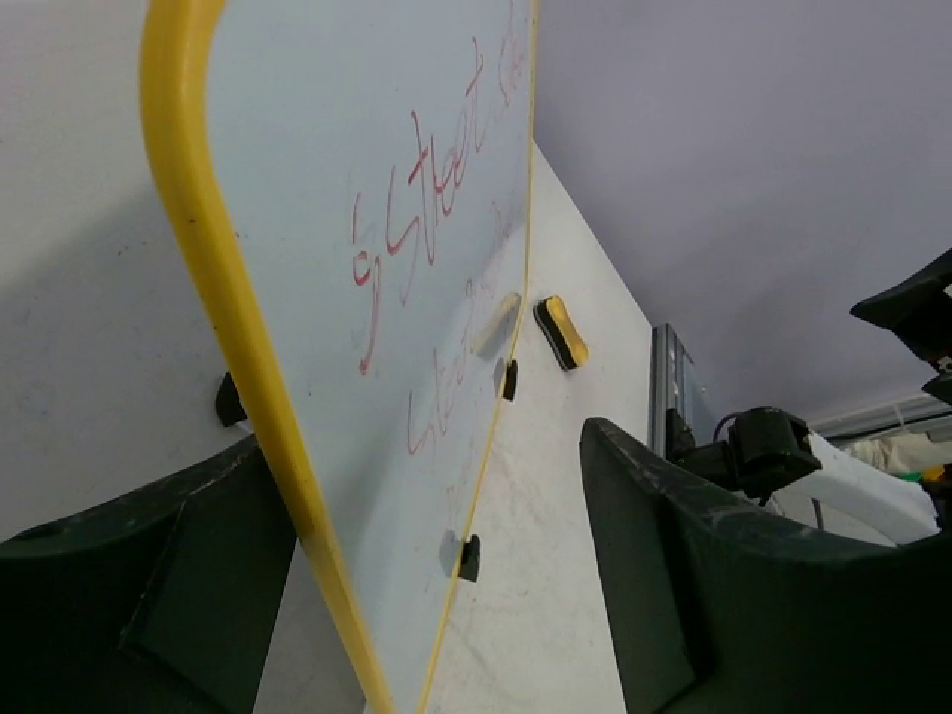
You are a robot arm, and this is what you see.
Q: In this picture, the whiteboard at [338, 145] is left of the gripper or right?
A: left
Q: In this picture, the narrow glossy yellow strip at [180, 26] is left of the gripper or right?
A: left
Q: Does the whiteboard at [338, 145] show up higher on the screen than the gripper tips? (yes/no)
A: yes
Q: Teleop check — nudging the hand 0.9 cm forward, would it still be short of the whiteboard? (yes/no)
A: yes
